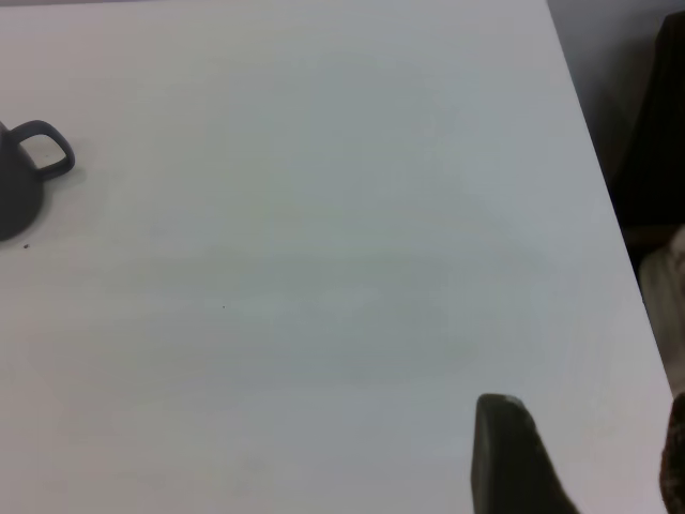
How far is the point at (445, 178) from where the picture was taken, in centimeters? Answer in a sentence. In camera coordinates, the point at (445, 178) has a depth of 58.8 cm.
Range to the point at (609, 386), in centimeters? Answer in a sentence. From where the picture was taken, the point at (609, 386) is about 48.6 cm away.
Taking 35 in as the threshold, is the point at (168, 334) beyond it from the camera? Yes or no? no
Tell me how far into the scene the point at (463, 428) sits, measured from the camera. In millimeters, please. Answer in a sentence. The estimated depth of the point at (463, 428) from the camera is 471 mm.
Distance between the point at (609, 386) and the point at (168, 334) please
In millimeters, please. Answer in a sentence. The distance separating the point at (609, 386) and the point at (168, 334) is roughly 337 mm.
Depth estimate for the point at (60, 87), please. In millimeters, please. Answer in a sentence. In this image, the depth of the point at (60, 87) is roughly 655 mm.
